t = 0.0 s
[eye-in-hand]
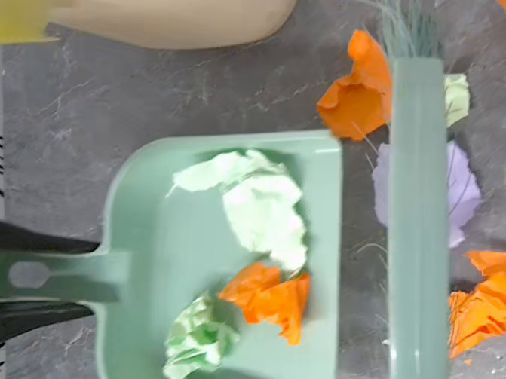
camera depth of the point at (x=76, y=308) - 30.2 centimeters
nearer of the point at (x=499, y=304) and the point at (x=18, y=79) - the point at (x=499, y=304)
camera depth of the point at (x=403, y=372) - 7.3 centimeters
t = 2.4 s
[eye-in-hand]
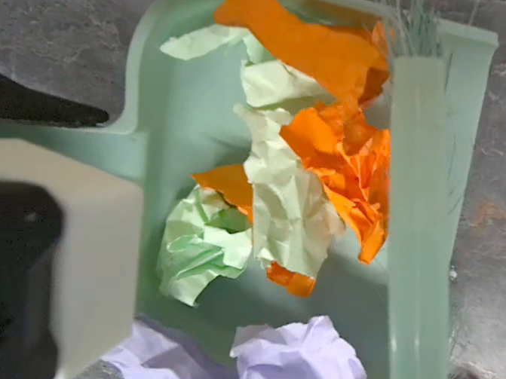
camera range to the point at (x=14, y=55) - 26.2 centimeters
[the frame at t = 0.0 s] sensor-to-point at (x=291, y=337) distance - 25.1 centimeters
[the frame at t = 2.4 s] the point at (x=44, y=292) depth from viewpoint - 8.6 centimeters
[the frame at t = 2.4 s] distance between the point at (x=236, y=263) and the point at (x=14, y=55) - 13.0 centimeters
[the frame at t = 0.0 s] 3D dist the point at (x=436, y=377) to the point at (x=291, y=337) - 18.4 centimeters
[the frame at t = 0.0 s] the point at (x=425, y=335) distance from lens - 7.3 centimeters
